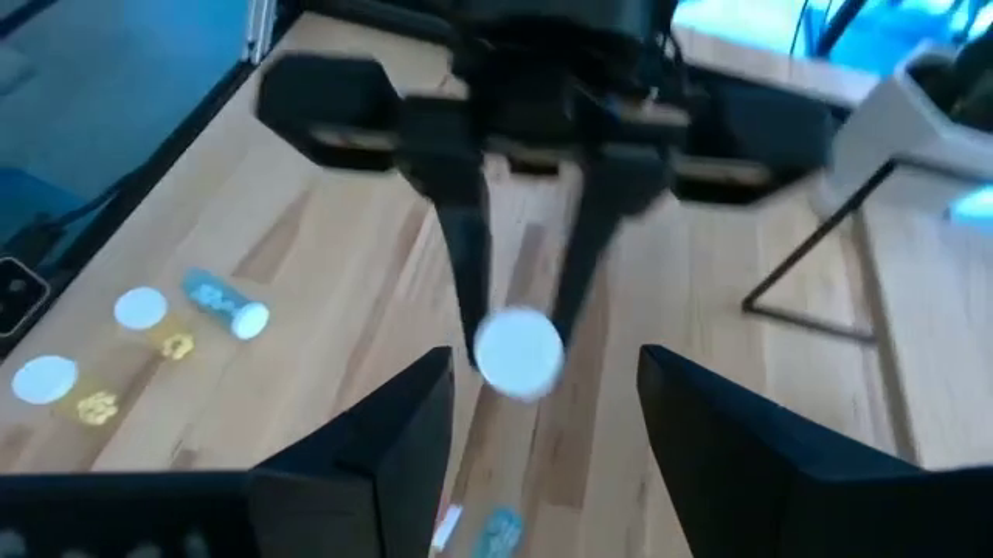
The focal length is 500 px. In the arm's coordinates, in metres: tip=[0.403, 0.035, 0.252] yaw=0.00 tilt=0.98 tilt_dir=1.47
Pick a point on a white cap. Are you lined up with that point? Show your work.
White cap: pixel (518, 349)
Going straight down, the gripper lands at: (462, 541)
Offset right in the image ≈ -0.003 m
Offset up in the image ≈ 0.017 m
Image right, in the arm's axes = (cos(yaw), sin(yaw)) = (cos(0.00), sin(0.00)) = (1.000, 0.000)
Image up, in the arm's axes = (-sin(yaw), cos(yaw)) = (0.000, 1.000)
Move = offset right × image right + offset up × image up = -0.003 × (1.000, 0.000) + 0.017 × (0.000, 1.000) = (-0.003, 0.017) m
Target = tip + move = (0.403, 0.035) + (-0.003, 0.017) = (0.400, 0.052) m
Length of the move = √((-0.003)² + 0.017²) = 0.017 m
Lined up (within 0.02 m)? 0.017 < 0.02, so yes
